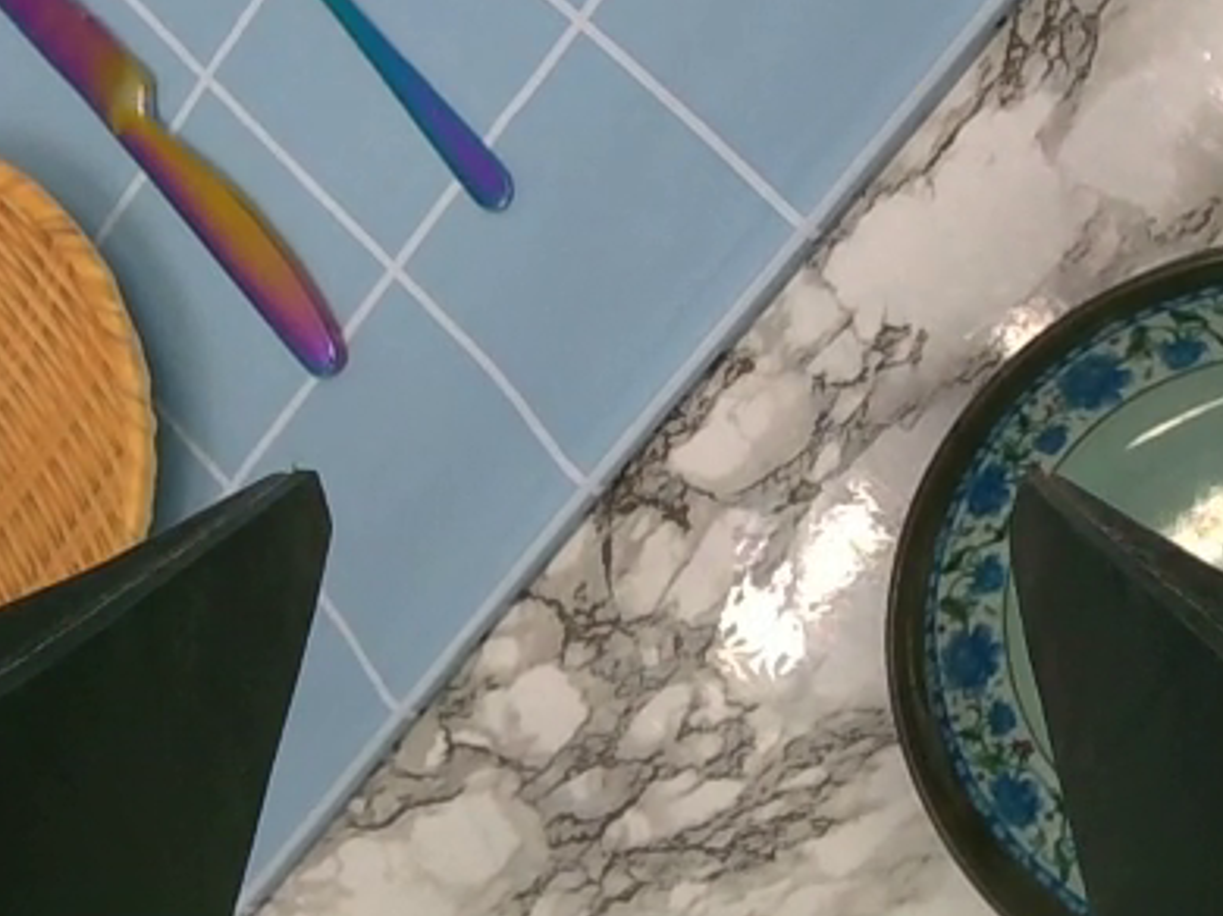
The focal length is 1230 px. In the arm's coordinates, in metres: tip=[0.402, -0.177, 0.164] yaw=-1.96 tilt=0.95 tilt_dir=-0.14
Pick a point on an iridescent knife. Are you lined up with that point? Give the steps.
Iridescent knife: at (58, 23)
Going straight down, the gripper lands at: (896, 451)
Gap right in the image ≈ -0.245 m
Gap up in the image ≈ 0.123 m
Image right, in the arm's axes = (cos(yaw), sin(yaw)) = (cos(-1.96), sin(-1.96)) = (-0.379, -0.925)
Image up, in the arm's axes = (-sin(yaw), cos(yaw)) = (0.925, -0.379)
Move = gap right × image right + gap up × image up = -0.245 × (-0.379, -0.925) + 0.123 × (0.925, -0.379) = (0.207, 0.180) m
Target = tip + move = (0.402, -0.177) + (0.207, 0.180) = (0.609, 0.003) m
Distance to move = √(0.207² + 0.180²) = 0.274 m
Lined up (within 0.02 m)? 0.274 ≥ 0.02, so no
